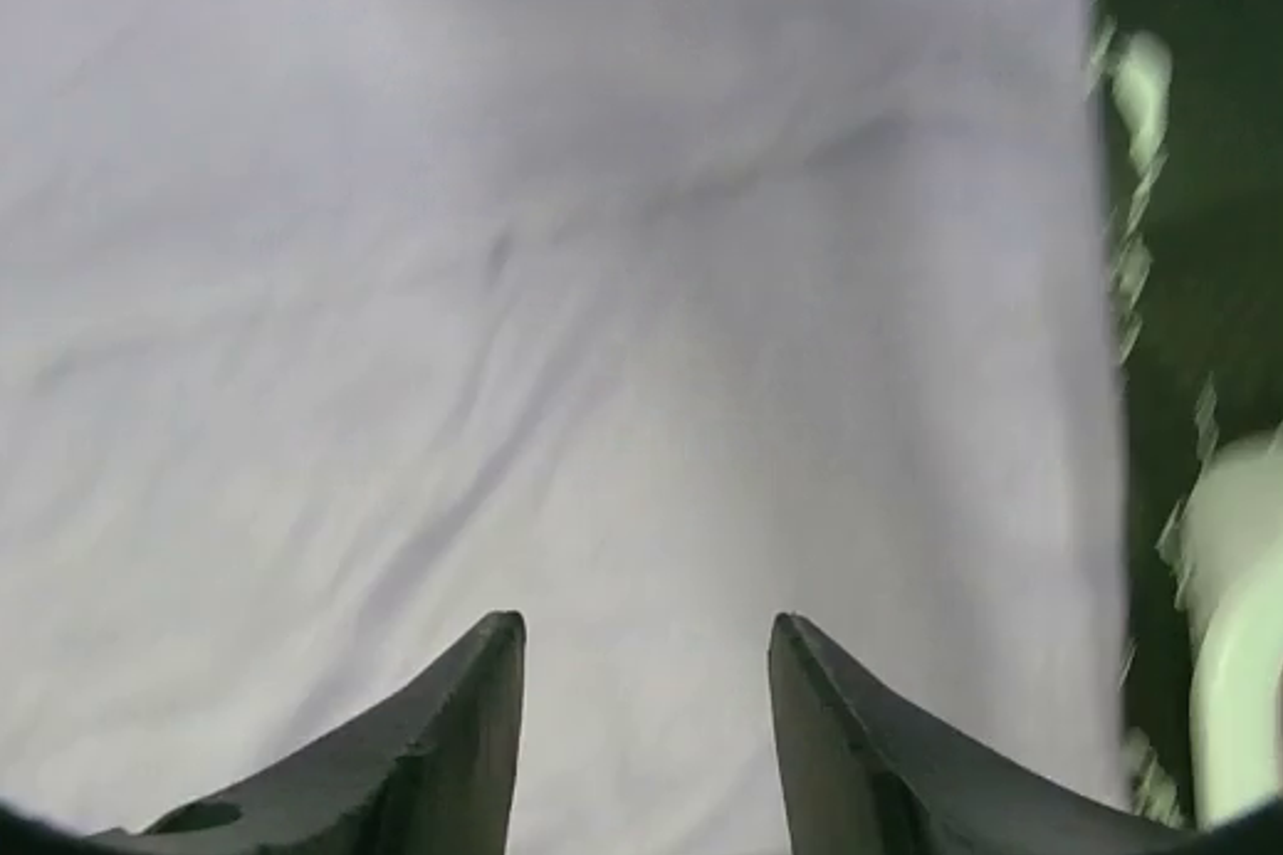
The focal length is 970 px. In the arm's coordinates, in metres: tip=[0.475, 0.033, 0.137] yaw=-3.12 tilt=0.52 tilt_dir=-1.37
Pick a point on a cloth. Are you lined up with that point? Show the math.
Cloth: at (357, 277)
Spot straight below the gripper: (697, 418)
Offset right in the picture: about -0.092 m
Offset up in the picture: about 0.039 m
Picture right, in the arm's axes = (cos(yaw), sin(yaw)) = (cos(-3.12), sin(-3.12)) = (-1.000, -0.022)
Picture up, in the arm's axes = (-sin(yaw), cos(yaw)) = (0.022, -1.000)
Move = offset right * picture right + offset up * picture up = -0.092 * (-1.000, -0.022) + 0.039 * (0.022, -1.000) = (0.093, -0.037) m
Goal = tip + move = (0.475, 0.033) + (0.093, -0.037) = (0.568, -0.004) m
Length of the move = sqrt(0.093^2 + (-0.037)^2) = 0.100 m
Lined up (within 0.02 m)? 0.100 >= 0.02, so no
